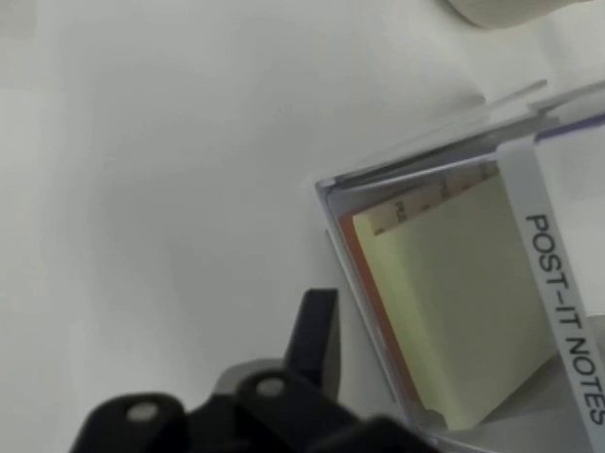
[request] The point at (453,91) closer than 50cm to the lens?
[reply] yes
